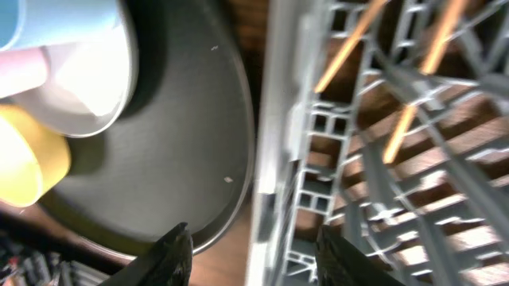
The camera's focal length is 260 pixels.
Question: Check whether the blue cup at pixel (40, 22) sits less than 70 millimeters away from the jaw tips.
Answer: No.

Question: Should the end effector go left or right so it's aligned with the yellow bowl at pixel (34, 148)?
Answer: Left.

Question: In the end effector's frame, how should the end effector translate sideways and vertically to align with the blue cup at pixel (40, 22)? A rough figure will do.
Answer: Left: 5 inches / up: 3 inches.

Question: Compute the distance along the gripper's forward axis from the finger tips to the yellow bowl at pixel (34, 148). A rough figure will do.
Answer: ~6 inches.

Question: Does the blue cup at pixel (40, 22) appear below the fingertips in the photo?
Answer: No.

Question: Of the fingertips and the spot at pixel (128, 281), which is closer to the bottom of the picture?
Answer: The spot at pixel (128, 281).

